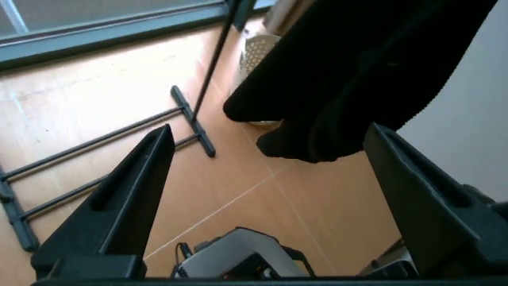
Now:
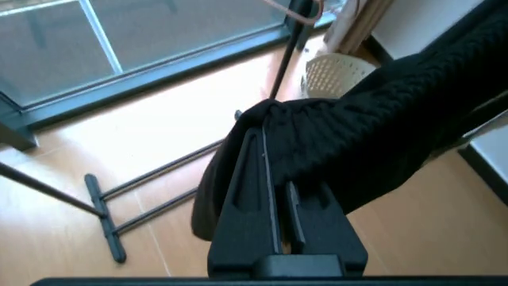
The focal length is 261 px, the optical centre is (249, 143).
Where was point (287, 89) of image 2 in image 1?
[226, 68]
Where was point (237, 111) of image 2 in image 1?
[174, 87]
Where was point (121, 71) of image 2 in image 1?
[26, 31]
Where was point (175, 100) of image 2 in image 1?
[102, 70]
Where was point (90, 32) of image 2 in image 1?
out of view
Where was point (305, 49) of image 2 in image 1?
[245, 30]
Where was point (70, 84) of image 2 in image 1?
out of view
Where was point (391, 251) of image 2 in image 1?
[318, 222]
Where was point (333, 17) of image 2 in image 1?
[271, 1]
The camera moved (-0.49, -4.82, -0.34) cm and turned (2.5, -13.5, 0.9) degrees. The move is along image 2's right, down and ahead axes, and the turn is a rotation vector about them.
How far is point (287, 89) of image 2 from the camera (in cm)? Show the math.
Match in image 1: (226, 68)
Lens distortion: small
With the camera's turn undone = (226, 68) rotated by (-2.5, 13.5, -0.9) degrees = (287, 80)
Parallax in y = 80 − 89 = -9 px, too small to triangulate
Estimated depth ≈ 146.8 cm
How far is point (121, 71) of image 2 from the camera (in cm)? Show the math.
Match in image 1: (26, 31)
Lens distortion: small
With the camera's turn undone = (26, 31) rotated by (-2.5, 13.5, -0.9) degrees = (117, 62)
Parallax in y = 62 − 71 = -9 px, too small to triangulate
Estimated depth ≈ 123.0 cm
